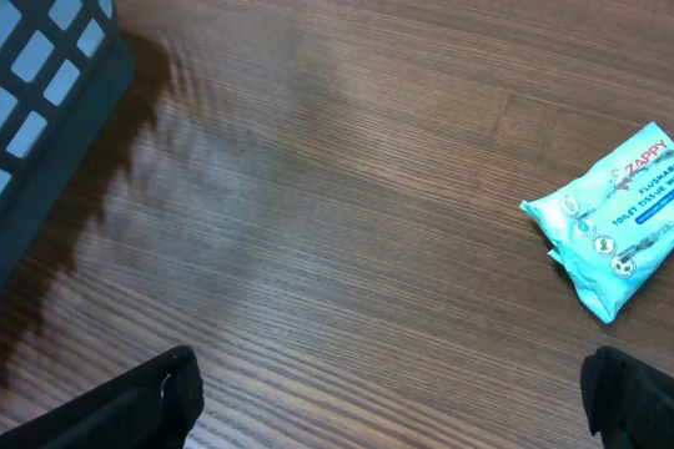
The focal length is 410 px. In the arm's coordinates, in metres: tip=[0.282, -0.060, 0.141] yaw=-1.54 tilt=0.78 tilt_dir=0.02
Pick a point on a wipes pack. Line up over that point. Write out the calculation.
Wipes pack: at (653, 192)
Spot straight below the gripper: (390, 365)
Gap right in the image ≈ 0.156 m
Gap up in the image ≈ 0.099 m
Image right, in the arm's axes = (cos(yaw), sin(yaw)) = (cos(-1.54), sin(-1.54)) = (0.031, -1.000)
Image up, in the arm's axes = (-sin(yaw), cos(yaw)) = (1.000, 0.031)
Move = gap right × image right + gap up × image up = 0.156 × (0.031, -1.000) + 0.099 × (1.000, 0.031) = (0.104, -0.153) m
New position = tip + move = (0.282, -0.060) + (0.104, -0.153) = (0.386, -0.213) m
Length of the move = √(0.104² + (-0.153)²) = 0.185 m
Lined up before moving (within 0.02 m)? 0.185 ≥ 0.02, so no
